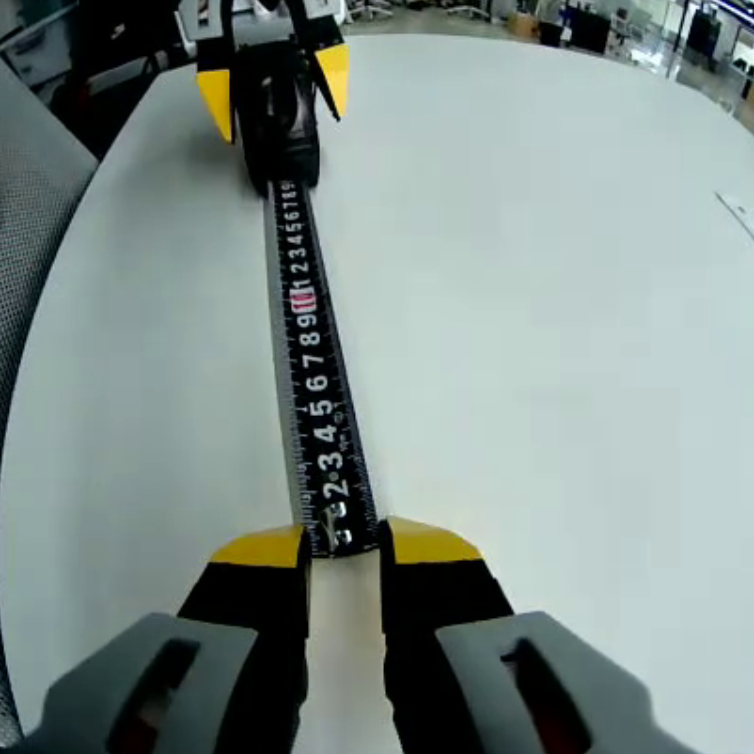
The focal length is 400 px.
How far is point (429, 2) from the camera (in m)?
3.355
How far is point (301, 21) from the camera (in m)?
0.184
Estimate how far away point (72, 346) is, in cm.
17.8
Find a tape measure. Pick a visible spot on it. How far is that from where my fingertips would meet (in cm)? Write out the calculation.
Where the fingertips would meet: at (346, 519), depth ~ 12.5 cm
Tape measure: at (326, 457), depth ~ 13.3 cm
Ahead = object depth - fingertip depth = 13.3 - 12.5 = 0.8 cm
Right of the fingertips ~ -0.7 cm
Down from the fingertips ~ -2.0 cm
Distance = sqrt(ahead**2 + right**2 + down**2) = sqrt(0.8**2 + (-0.7)**2 + (-2.0)**2) = 2.3 cm
